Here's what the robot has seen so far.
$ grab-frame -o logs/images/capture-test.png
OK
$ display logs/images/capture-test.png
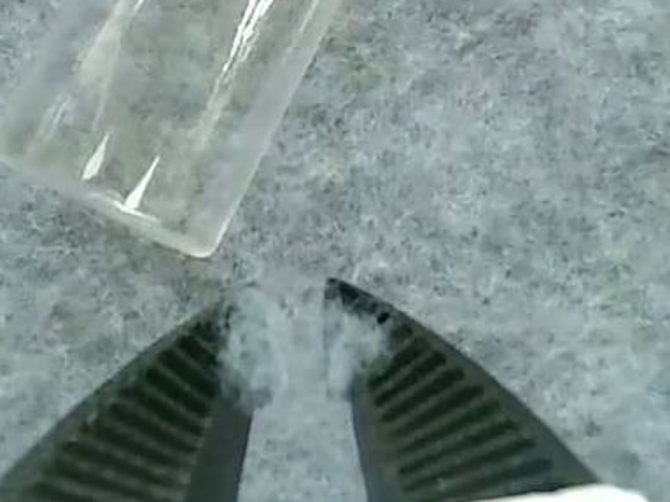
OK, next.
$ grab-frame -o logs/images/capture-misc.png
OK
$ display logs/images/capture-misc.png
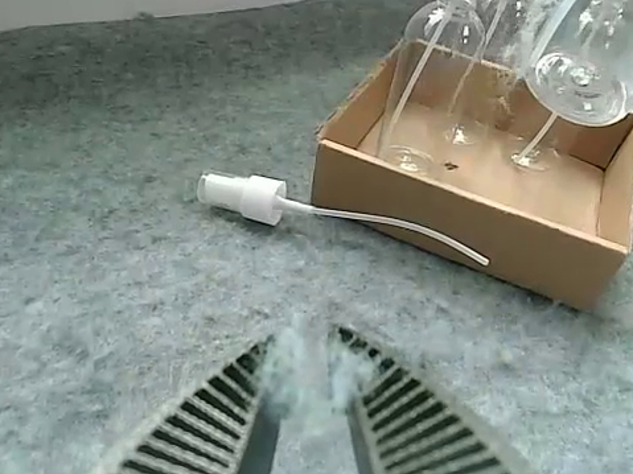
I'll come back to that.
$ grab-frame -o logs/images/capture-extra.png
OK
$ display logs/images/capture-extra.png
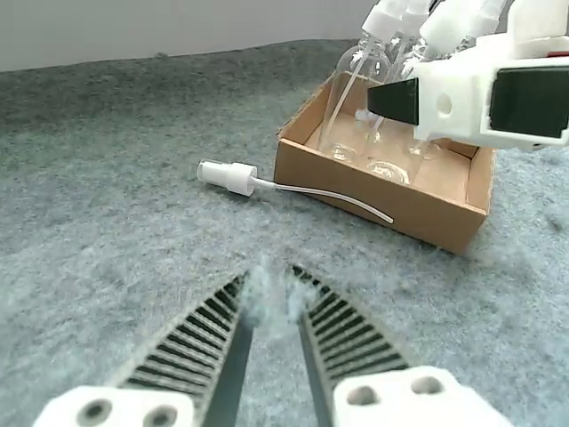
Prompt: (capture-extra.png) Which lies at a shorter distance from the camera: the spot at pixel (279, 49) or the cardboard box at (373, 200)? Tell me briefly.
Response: Looks like the cardboard box at (373, 200).

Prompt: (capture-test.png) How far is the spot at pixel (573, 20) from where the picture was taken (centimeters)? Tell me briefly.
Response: 15.8 cm from the camera.

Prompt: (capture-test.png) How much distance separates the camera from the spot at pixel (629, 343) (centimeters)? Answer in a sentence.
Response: The spot at pixel (629, 343) sits about 15.5 cm away.

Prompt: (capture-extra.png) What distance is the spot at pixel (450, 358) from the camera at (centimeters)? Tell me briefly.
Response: Somewhere near 23.2 cm.

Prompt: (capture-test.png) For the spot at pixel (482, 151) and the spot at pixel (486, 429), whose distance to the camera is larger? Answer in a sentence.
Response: The spot at pixel (482, 151) is further.

